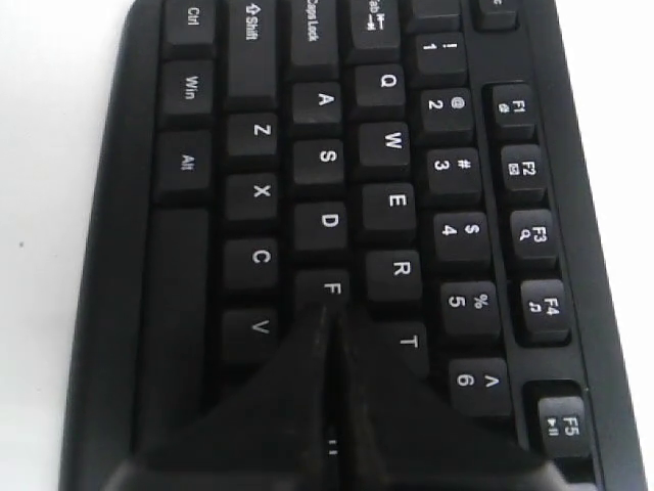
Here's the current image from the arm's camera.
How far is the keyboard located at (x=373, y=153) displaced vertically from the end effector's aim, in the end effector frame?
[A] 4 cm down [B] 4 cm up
B
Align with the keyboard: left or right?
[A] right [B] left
A
